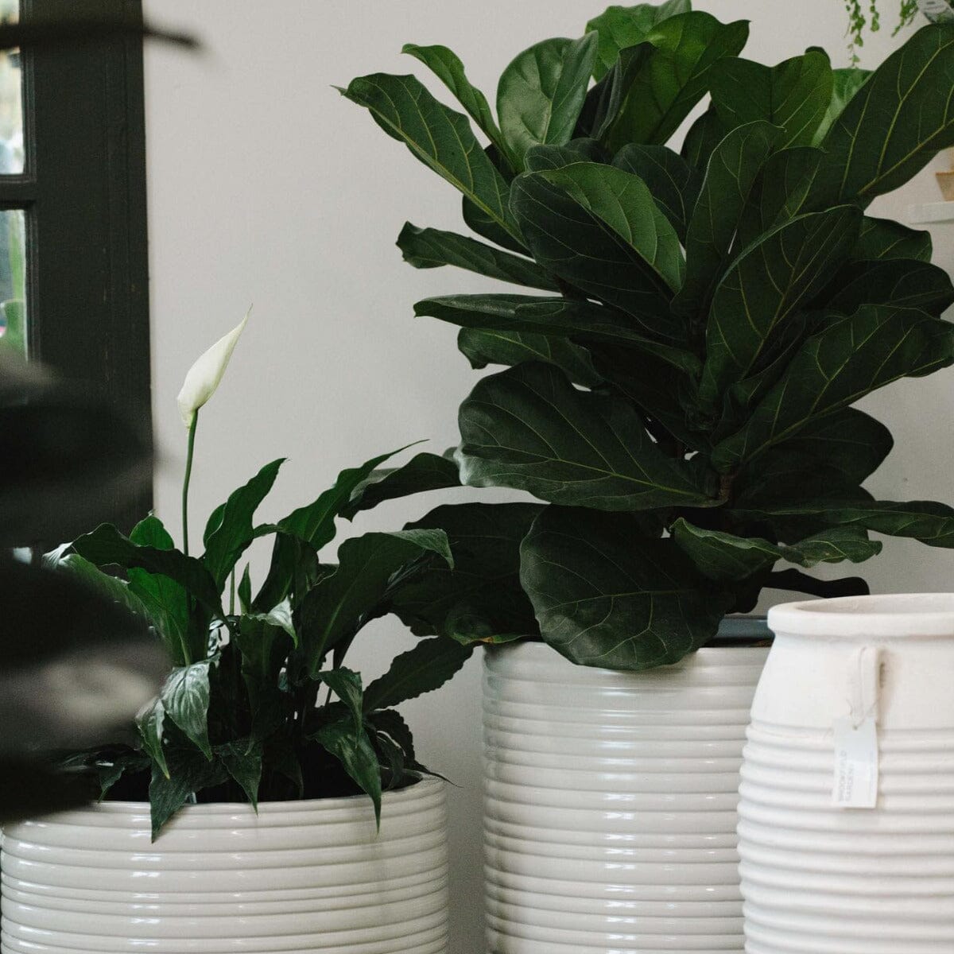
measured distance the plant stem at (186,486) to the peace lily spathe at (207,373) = 0.1 metres
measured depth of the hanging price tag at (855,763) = 1.5 metres
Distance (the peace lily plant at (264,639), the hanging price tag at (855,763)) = 0.6 metres
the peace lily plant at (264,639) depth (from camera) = 1.8 metres
